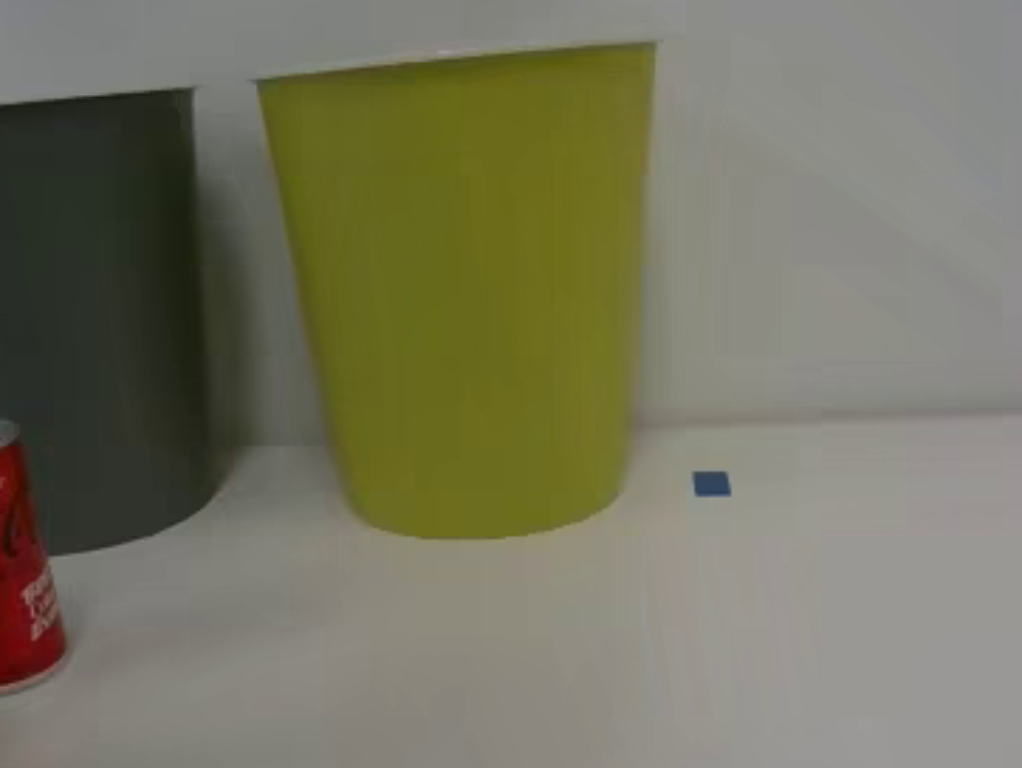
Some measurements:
Not the pixel distance, the real one: how far is the gray bin seen at 69,275 from the light green bin seen at 470,283?
A. 7.7 in B. 3.6 in
Answer: A. 7.7 in
What's the minimum gripper opening that fits around the light green bin seen at 470,283?
A. 10.6 in B. 16.9 in C. 6.7 in
Answer: C. 6.7 in
